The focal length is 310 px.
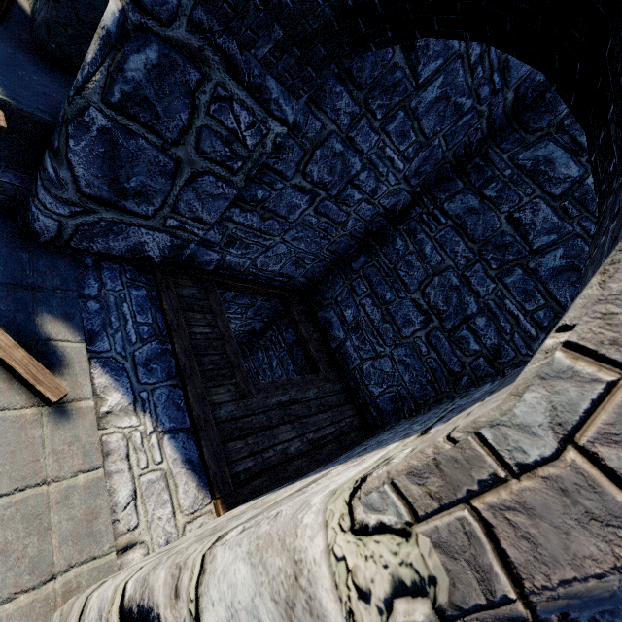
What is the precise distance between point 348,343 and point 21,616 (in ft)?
15.3

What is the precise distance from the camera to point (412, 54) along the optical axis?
3008mm

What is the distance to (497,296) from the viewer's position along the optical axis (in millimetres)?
4297

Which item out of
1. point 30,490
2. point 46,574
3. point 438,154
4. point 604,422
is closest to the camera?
point 604,422

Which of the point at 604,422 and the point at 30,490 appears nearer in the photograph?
the point at 604,422

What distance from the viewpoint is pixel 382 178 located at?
4355mm

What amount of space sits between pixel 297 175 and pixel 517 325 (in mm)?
3434

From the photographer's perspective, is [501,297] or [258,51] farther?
[501,297]

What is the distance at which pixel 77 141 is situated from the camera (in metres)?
2.36

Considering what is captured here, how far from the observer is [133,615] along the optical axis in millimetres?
1238

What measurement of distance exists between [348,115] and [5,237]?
342cm

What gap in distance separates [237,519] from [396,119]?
4.05 metres

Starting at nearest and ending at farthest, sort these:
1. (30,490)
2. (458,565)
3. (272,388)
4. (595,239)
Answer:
(458,565) < (595,239) < (30,490) < (272,388)

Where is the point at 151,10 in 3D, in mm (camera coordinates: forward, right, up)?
(1920, -987, 1857)

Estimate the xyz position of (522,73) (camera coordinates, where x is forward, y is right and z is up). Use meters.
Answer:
(3.79, 2.57, 2.89)

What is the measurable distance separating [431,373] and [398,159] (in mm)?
3097

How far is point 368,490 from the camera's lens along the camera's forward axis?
77cm

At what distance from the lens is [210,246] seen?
409cm

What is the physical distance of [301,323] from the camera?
555cm

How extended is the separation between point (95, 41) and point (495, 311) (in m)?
4.90

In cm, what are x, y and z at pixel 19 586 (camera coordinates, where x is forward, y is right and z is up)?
(171, -160, -151)

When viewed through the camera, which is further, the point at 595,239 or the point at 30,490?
the point at 30,490

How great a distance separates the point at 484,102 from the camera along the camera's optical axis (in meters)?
3.94
